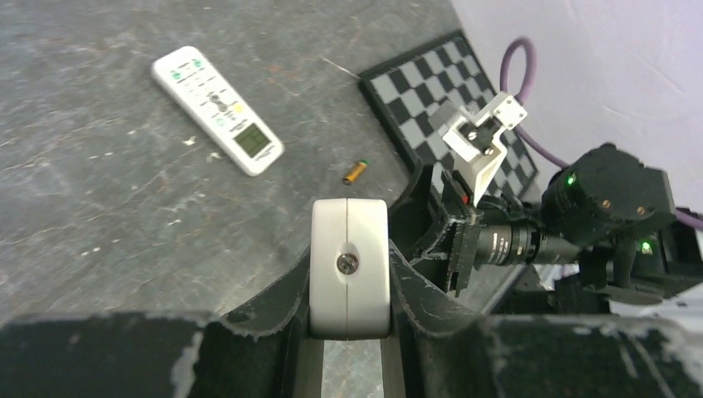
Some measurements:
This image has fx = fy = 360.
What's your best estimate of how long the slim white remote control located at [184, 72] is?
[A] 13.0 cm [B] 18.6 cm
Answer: A
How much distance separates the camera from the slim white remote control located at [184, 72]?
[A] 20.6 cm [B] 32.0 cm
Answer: B
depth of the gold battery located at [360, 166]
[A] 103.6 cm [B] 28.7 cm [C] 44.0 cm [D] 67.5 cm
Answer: C
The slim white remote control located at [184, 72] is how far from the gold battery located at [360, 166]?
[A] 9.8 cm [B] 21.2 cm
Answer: B
